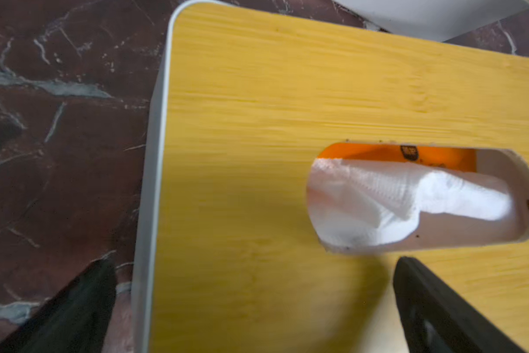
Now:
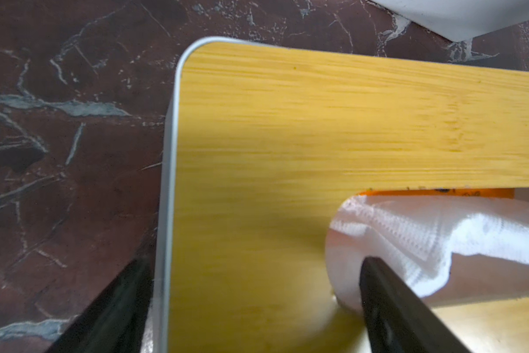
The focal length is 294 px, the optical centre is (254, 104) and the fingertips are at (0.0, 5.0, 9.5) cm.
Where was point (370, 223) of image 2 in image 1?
[346, 181]
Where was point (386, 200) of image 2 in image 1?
[360, 162]
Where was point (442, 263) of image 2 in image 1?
[413, 208]
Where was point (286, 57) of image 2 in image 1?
[269, 20]
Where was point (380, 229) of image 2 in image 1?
[356, 185]
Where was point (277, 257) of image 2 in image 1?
[263, 195]
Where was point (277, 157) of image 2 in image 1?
[262, 106]
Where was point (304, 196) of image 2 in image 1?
[288, 142]
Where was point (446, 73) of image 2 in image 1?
[410, 45]
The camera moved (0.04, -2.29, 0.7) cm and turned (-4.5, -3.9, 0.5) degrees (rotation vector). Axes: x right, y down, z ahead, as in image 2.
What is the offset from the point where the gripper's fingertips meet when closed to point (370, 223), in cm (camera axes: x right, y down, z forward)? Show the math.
Match in image 1: (346, 181)
Lens distortion: small
With the camera's turn undone = (346, 181) rotated by (4.5, 3.9, -0.5) degrees = (367, 157)
Disparity in y = 157 - 223 = -66 px
Pixels from centre = 157 - 104 = 53 px
Depth = (focal length * move down - pixels from centre * move ahead) / disparity = (294 * (-2.29) - 53 * 0.7) / (-66) = (-673.26 - 37.1) / (-66) = -710.36 / (-66) = 10.8 cm
Right of the camera ≈ 4.3 cm
Down from the camera ≈ 4.1 cm
From the fingertips = (right, down, depth) - fingertips = (4.3, 4.1, 10.8) - (0.0, 5.0, 9.5) = (4.3, -0.9, 1.3) cm
Between the fingers? no
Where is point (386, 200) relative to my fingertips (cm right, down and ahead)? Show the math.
Match in image 1: (360, 162)
Lens distortion: small
With the camera's turn undone = (360, 162) rotated by (4.5, 3.9, -0.5) degrees = (382, 139)
Disparity in y = 139 - 200 = -61 px
Pixels from centre = 139 - 104 = 35 px
Depth = (focal length * move down - pixels from centre * move ahead) / disparity = (294 * (-2.29) - 35 * 0.7) / (-61) = (-673.26 - 24.5) / (-61) = -697.76 / (-61) = 11.4 cm
Right of the camera ≈ 5.2 cm
Down from the camera ≈ 3.5 cm
From the fingertips = (right, down, depth) - fingertips = (5.2, 3.5, 11.4) - (0.0, 5.0, 9.5) = (5.2, -1.5, 1.9) cm
Between the fingers? no
